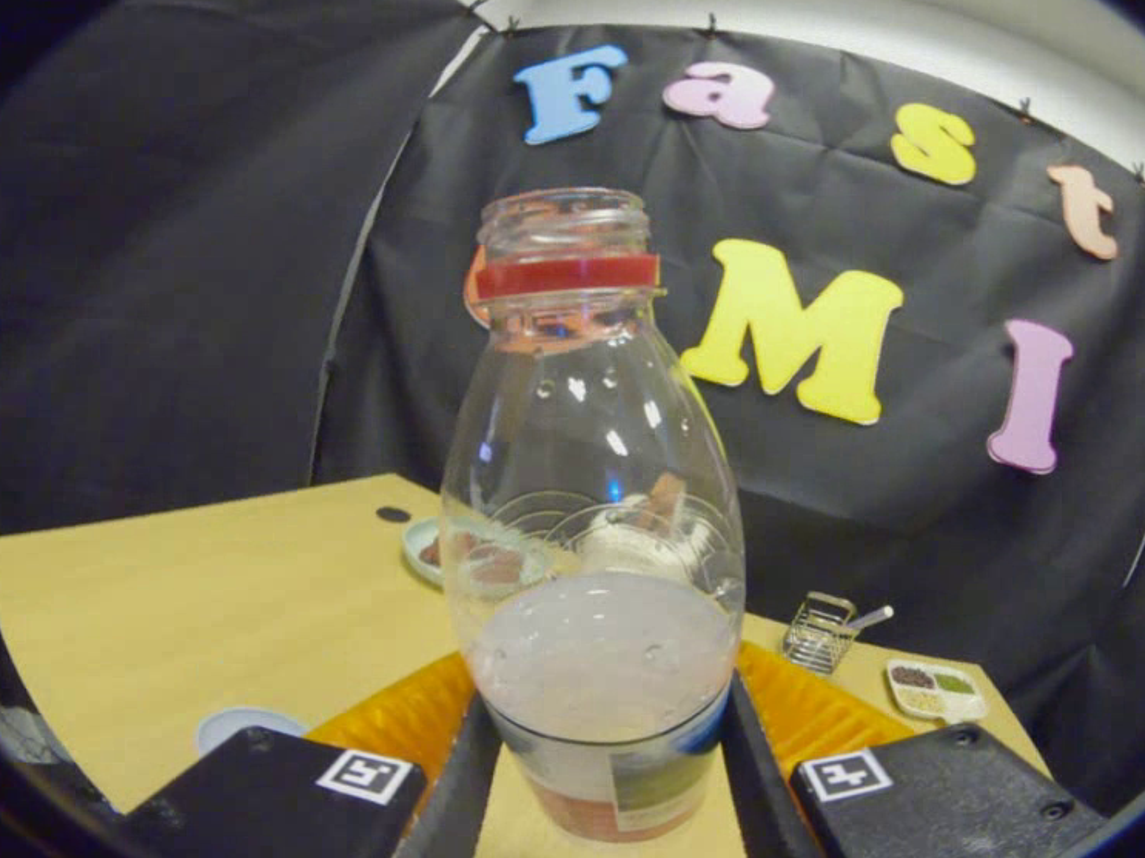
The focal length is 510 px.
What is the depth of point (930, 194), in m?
0.720
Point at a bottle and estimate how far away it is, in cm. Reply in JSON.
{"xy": [589, 539], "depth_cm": 8.6}
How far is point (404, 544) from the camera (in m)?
0.630
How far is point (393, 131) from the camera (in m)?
0.975
